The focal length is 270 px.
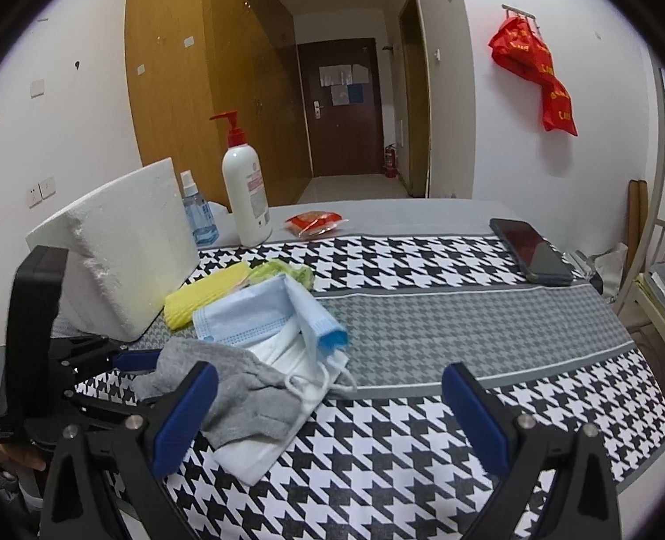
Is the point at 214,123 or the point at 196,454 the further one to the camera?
the point at 214,123

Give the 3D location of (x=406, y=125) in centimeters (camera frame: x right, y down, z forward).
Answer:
(77.8, -154.4, 249.8)

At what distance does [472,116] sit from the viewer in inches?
39.44

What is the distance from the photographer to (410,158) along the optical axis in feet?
8.35

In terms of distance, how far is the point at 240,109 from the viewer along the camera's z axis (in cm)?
143.6

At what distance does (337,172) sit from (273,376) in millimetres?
3867

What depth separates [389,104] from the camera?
10.243 feet

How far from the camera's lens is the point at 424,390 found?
16.9 cm

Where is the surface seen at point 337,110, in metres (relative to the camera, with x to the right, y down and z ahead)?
(0.077, -2.185, 3.238)

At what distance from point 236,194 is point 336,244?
0.496ft

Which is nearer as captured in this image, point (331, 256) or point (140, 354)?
point (140, 354)

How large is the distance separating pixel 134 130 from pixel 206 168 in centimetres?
60.9

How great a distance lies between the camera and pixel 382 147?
3467 millimetres

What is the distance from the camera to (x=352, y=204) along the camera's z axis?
48.3 centimetres

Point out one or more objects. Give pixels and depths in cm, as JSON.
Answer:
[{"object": "grey sock", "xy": [241, 396], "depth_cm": 15.8}, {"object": "dark phone", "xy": [532, 251], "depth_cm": 28.5}, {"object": "blue masks", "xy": [258, 312], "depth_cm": 21.8}]

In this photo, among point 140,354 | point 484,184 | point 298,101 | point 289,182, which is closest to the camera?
point 140,354

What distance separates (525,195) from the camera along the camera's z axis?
1.11 metres

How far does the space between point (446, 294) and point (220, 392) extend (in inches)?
8.65
